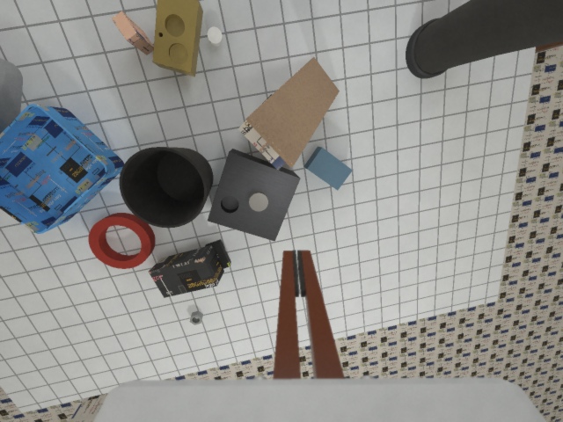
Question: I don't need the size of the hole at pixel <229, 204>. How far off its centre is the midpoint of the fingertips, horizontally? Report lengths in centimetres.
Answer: 8cm

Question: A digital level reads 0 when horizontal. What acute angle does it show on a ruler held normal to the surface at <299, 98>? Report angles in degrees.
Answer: 40°

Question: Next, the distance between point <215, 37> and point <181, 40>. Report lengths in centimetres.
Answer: 5cm

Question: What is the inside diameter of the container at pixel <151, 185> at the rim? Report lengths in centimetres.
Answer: 11cm

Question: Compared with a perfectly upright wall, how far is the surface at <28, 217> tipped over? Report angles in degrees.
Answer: 0°

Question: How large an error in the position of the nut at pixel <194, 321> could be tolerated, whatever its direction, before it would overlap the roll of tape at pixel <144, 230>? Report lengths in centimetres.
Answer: 17cm

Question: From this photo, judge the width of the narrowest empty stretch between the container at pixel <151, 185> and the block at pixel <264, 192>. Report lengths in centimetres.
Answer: 1cm

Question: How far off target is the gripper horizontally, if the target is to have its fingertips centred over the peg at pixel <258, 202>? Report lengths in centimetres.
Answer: 4cm

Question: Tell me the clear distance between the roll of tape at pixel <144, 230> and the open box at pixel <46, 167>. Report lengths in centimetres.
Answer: 4cm

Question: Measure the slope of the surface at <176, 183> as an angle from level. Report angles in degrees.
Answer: 0°

